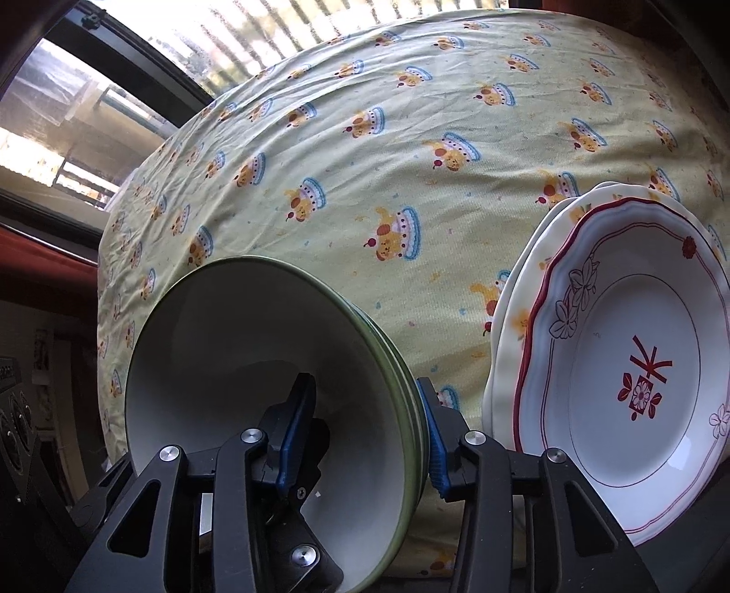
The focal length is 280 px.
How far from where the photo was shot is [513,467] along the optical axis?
6.5cm

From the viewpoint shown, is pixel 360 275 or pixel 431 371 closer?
pixel 431 371

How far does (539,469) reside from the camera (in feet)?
0.202

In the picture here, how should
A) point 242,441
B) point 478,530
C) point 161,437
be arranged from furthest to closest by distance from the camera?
1. point 161,437
2. point 242,441
3. point 478,530

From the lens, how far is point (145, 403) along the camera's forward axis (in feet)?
0.315

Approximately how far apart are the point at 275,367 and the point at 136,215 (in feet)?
1.394

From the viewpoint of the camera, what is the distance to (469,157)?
15.9cm

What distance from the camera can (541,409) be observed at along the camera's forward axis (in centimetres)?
8.4

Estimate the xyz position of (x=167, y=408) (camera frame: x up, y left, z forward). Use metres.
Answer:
(-0.046, 0.093, 0.104)

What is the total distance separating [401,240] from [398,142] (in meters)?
0.083

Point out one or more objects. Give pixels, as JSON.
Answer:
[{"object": "stacked bowl rims", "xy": [402, 379]}]

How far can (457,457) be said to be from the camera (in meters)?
0.070

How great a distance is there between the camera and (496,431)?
0.100 m

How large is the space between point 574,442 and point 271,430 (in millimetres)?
127

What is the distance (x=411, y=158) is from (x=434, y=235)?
2.50 inches

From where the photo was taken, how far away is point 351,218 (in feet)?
0.598

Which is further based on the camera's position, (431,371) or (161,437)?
(431,371)

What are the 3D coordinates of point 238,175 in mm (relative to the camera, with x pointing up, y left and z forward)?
(131, 118, 227)
